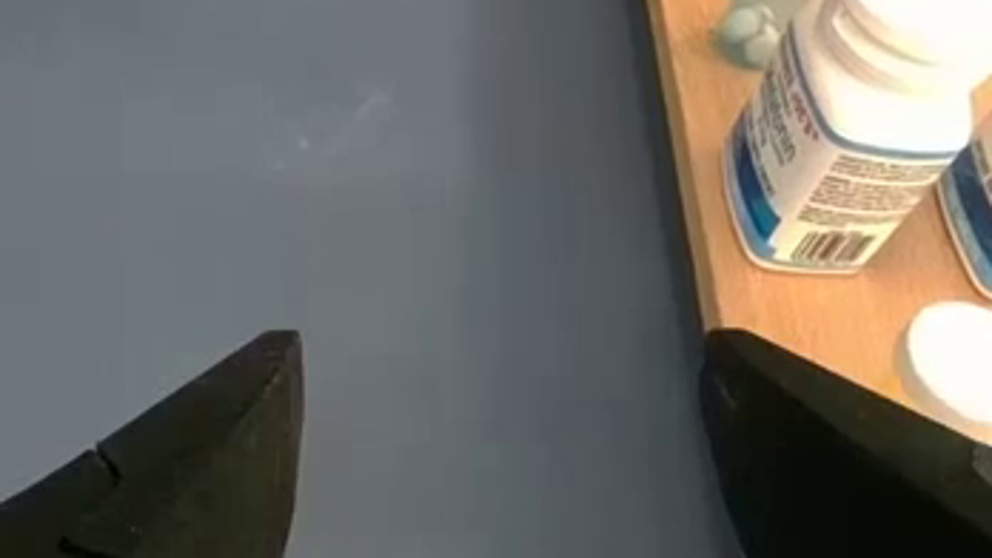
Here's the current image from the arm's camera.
### After mirroring the image top-to-bottom, on which side of the gripper, right or left, would the white cap at 973,368 sit?
right

### With x increasing rightward, is the step dx from the image centre to the white cap at 973,368 positive?
yes

### Would taping a card over the right half of the image leave the small bottle at 853,126 mostly uncovered?
no

